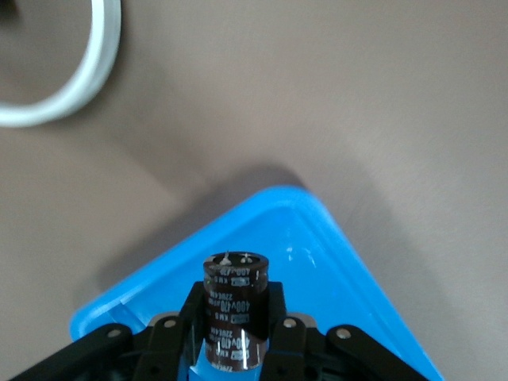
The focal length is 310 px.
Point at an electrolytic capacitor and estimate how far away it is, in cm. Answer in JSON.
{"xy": [236, 310], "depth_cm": 12.9}
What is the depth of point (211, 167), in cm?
24.6
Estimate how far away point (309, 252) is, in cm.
27.0
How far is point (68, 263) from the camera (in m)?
0.285
